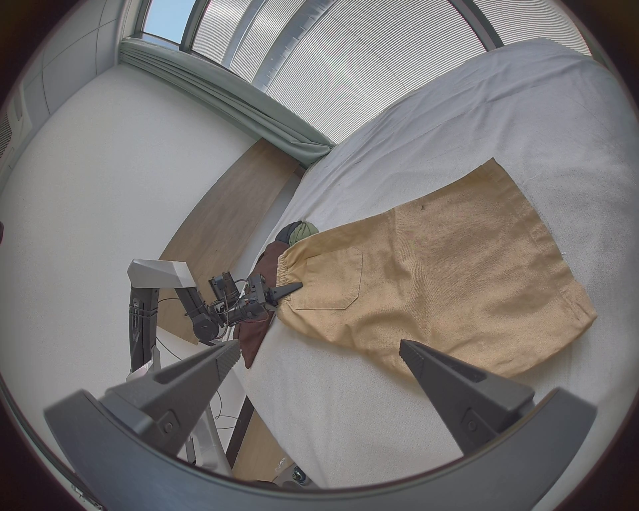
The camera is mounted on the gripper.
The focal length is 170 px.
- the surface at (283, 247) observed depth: 61 cm
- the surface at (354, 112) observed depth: 95 cm
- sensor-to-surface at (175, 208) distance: 82 cm
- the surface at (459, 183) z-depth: 20 cm
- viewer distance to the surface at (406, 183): 33 cm
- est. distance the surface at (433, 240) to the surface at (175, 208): 121 cm
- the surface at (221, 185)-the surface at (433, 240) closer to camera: the surface at (433, 240)
